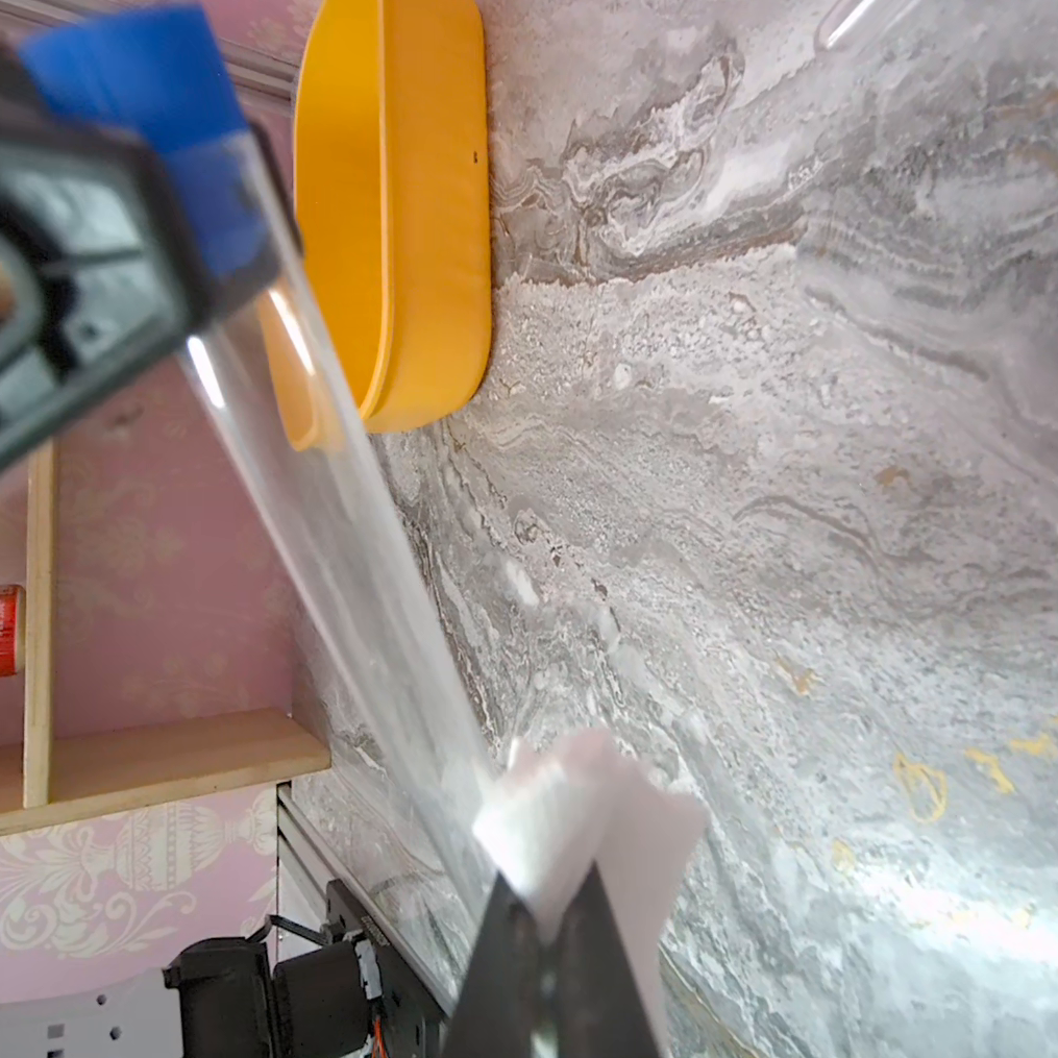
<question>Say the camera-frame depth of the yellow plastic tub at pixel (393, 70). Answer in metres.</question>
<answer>0.333 metres</answer>
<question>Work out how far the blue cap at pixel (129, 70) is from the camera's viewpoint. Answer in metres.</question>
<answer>0.058 metres</answer>
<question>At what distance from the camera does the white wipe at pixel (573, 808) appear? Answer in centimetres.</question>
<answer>8.2 centimetres</answer>
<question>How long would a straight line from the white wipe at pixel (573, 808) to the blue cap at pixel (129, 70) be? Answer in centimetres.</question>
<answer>8.0 centimetres</answer>
